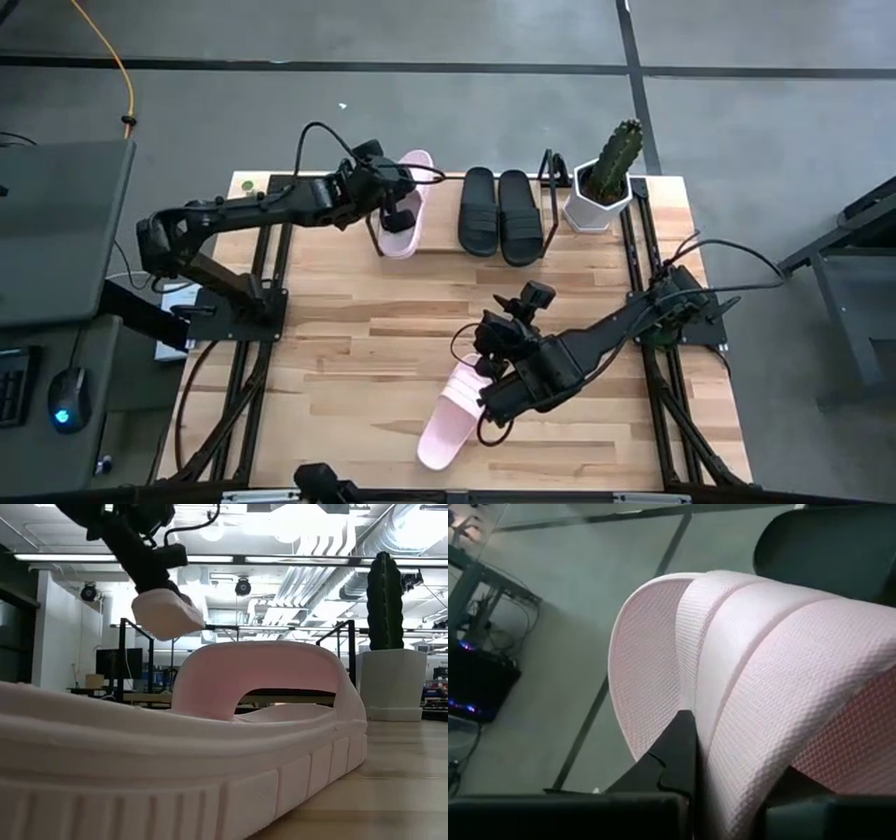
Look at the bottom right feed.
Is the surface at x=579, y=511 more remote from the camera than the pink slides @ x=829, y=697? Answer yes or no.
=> yes
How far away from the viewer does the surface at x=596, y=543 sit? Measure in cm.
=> 257.9
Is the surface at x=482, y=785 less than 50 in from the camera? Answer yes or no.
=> no
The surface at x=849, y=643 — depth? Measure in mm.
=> 69
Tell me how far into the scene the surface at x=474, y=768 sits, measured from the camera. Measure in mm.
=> 2586
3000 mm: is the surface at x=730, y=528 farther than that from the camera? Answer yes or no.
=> no
